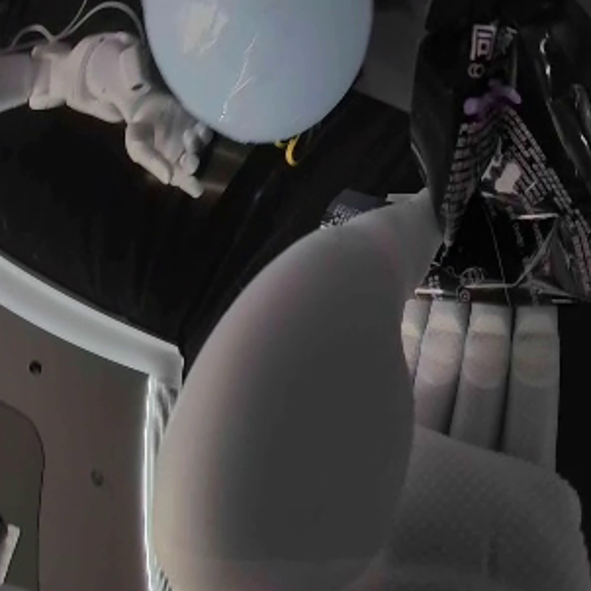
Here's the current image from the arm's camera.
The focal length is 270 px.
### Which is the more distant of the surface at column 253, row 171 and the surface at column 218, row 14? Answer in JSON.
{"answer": "surface at column 253, row 171"}

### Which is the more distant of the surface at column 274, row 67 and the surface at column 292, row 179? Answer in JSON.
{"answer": "surface at column 292, row 179"}

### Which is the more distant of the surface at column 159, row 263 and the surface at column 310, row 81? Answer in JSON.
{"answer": "surface at column 159, row 263"}

